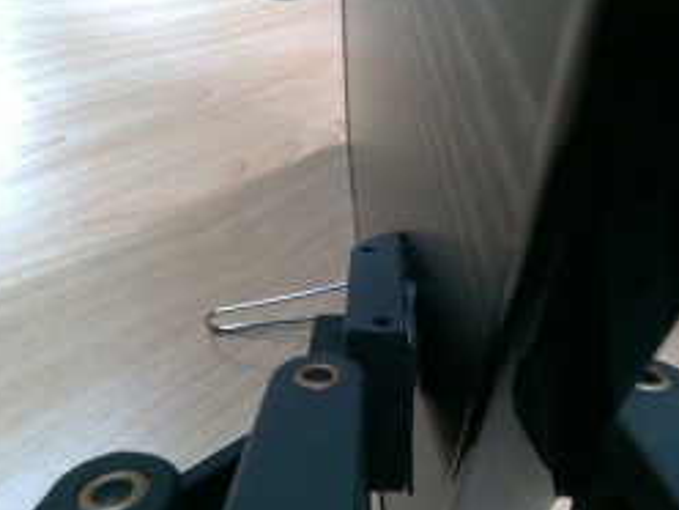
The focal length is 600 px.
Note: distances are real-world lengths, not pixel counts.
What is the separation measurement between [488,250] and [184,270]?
0.246 m

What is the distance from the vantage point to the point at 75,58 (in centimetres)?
37.4

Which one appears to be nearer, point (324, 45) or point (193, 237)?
point (193, 237)

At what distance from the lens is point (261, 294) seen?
0.958 feet

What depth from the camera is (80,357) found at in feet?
0.811

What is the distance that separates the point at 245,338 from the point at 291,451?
0.704ft

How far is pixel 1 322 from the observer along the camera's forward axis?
0.816ft

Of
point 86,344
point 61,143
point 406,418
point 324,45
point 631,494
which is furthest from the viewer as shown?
point 324,45

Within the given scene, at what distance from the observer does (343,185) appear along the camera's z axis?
36.4cm

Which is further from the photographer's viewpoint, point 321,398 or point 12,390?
point 12,390

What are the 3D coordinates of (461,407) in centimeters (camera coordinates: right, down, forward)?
(1.5, 1.9, 7.1)

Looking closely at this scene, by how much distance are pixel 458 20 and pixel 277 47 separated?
0.398 m

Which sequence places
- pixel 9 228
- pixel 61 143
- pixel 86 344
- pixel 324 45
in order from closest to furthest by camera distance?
pixel 86 344 → pixel 9 228 → pixel 61 143 → pixel 324 45

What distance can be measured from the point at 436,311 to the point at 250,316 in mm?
205

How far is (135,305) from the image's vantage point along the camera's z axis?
0.270 m

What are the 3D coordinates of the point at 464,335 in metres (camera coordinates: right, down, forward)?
(0.015, 0.010, 0.071)

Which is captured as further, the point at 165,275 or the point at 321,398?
the point at 165,275

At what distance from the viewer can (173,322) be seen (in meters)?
0.269

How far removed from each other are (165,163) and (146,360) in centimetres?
12.5

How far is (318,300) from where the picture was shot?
0.300 metres

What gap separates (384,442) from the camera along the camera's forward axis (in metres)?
0.084

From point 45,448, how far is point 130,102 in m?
0.213

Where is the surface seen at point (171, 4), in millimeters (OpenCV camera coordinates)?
(-121, -181, 445)
